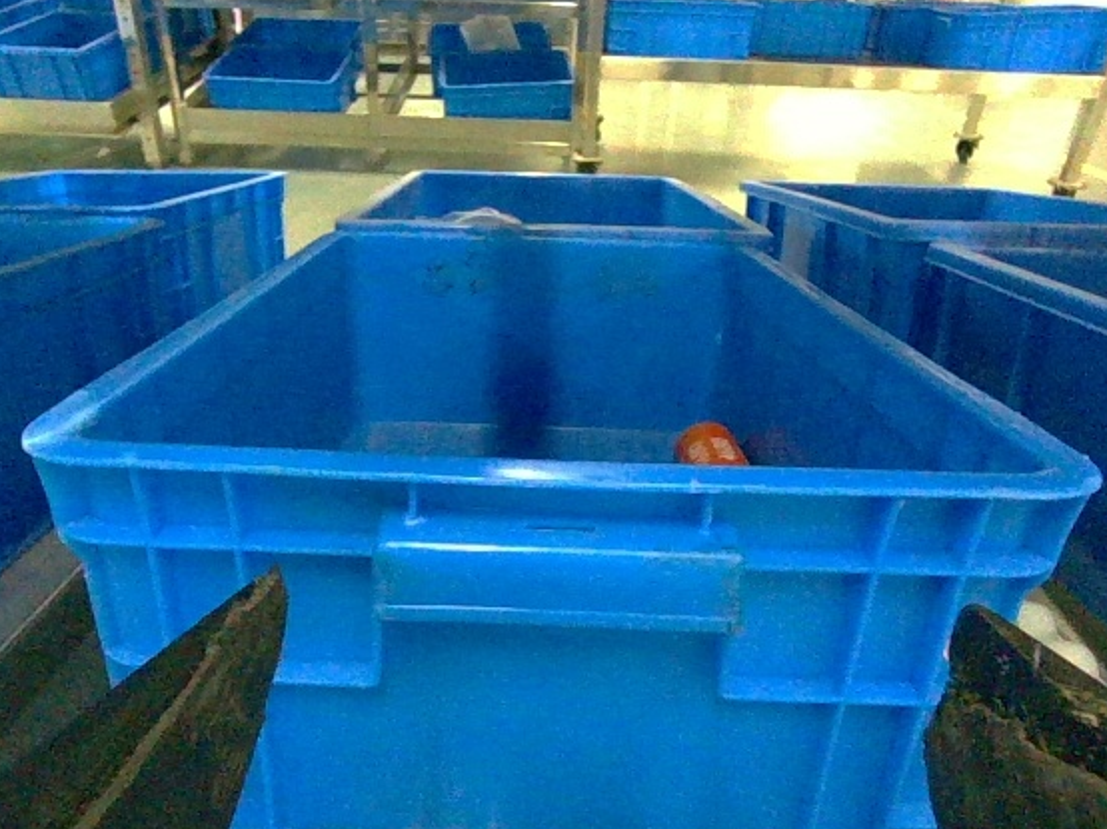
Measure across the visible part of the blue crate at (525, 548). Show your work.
Physical size ~ 29.3 cm
Endpoints: (61, 532), (1051, 567)
Size in pixels = sqrt((1051 - 61)**2 + (567 - 532)**2) = 991 px
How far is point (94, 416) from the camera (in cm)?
25.2
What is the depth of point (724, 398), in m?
0.620
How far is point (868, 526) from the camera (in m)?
0.227
